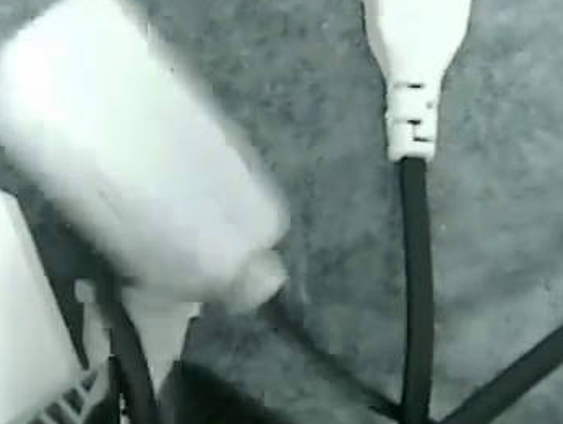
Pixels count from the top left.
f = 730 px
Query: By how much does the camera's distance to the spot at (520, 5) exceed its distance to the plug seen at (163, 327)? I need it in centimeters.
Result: 3.6 centimeters
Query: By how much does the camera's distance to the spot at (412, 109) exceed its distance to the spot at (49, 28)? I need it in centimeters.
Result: 3.4 centimeters
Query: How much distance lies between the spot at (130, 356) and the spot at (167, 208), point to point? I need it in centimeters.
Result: 2.7 centimeters
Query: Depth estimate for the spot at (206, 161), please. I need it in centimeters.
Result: 12.5 centimeters
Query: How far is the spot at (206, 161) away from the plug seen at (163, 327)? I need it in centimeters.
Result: 3.2 centimeters
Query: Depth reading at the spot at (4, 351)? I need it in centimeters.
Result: 11.2 centimeters
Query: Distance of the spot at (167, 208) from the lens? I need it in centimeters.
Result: 12.3 centimeters
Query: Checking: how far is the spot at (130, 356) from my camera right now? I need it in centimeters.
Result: 12.5 centimeters
